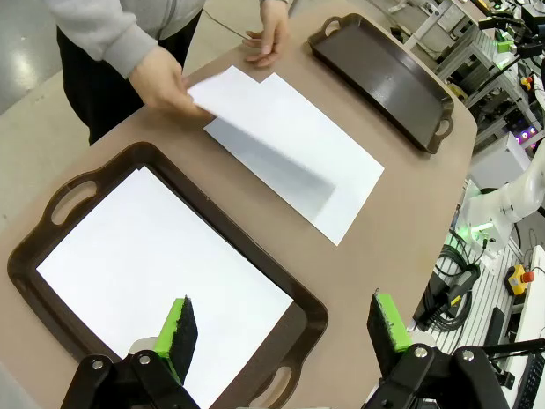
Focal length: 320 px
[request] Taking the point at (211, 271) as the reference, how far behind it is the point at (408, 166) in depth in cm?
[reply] Approximately 21.6cm
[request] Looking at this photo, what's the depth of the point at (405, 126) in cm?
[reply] Approximately 64.0cm
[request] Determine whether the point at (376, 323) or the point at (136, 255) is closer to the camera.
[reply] The point at (376, 323)
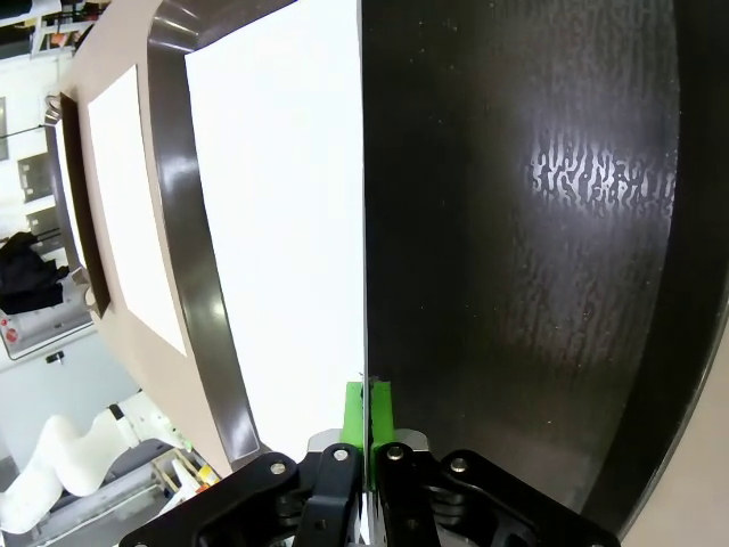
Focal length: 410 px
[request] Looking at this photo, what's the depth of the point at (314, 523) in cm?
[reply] Approximately 7.2cm
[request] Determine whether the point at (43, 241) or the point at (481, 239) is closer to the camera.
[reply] The point at (481, 239)
